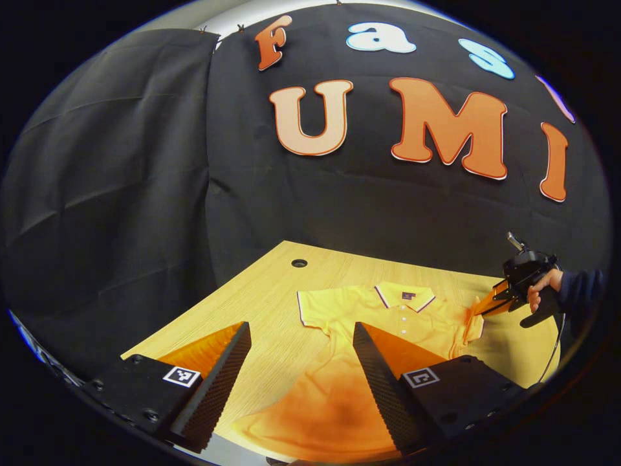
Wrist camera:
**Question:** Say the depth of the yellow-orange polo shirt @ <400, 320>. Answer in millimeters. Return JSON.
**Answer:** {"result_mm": 428}

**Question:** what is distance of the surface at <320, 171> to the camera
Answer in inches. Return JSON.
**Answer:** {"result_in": 27.2}

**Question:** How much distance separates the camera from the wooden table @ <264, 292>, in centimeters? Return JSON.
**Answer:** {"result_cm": 55.4}

